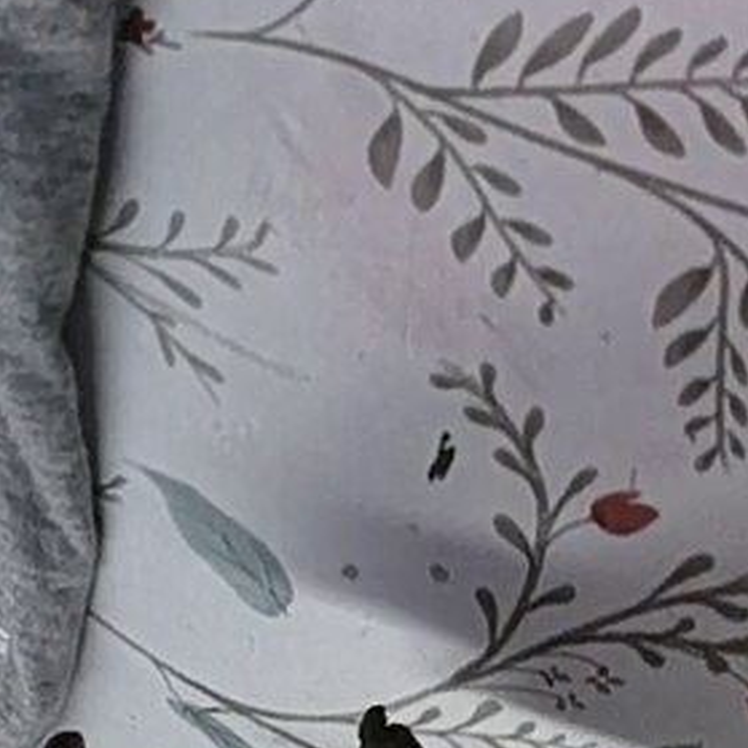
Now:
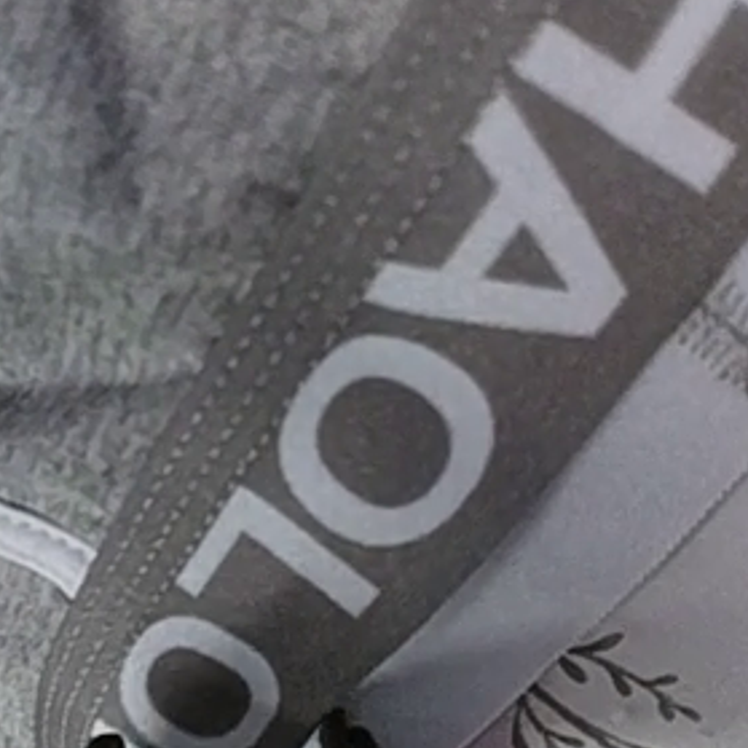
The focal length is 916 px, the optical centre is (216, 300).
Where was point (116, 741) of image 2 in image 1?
on the gripper
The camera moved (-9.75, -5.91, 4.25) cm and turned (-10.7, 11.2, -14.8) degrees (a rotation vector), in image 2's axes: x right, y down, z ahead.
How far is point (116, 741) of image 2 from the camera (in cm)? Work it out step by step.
In image 1: it moves with the camera, so can't triangulate
Depth by eye ≈ 8.8 cm
